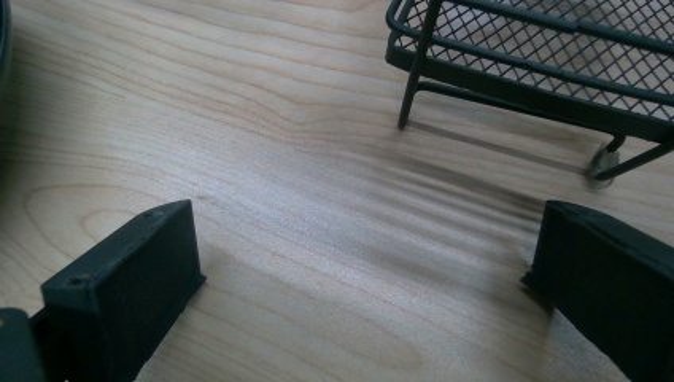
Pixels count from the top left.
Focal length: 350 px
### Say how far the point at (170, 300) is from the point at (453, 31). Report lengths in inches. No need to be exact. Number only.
5

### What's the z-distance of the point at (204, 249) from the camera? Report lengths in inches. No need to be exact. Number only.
4

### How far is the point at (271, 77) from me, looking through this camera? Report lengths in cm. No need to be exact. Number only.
13

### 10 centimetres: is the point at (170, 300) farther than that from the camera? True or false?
False

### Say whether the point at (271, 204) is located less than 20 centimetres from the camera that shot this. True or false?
True

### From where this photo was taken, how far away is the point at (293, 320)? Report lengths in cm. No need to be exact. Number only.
9

